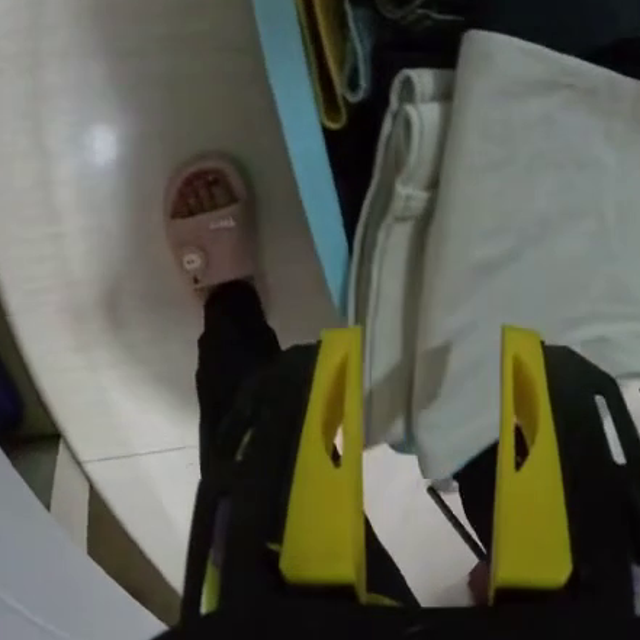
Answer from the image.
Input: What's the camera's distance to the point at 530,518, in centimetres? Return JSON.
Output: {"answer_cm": 6.1}
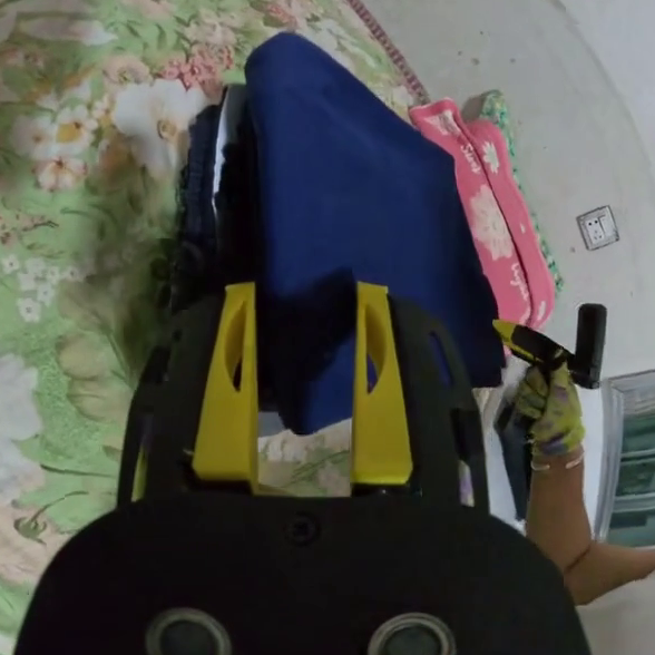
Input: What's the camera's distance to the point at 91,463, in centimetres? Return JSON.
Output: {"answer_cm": 15.5}
